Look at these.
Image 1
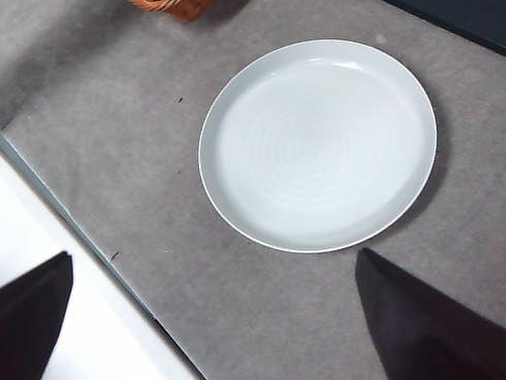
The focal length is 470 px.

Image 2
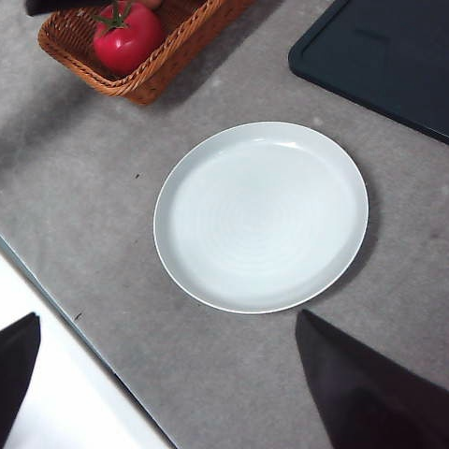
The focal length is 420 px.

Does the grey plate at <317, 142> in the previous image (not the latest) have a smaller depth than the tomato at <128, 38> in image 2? Yes
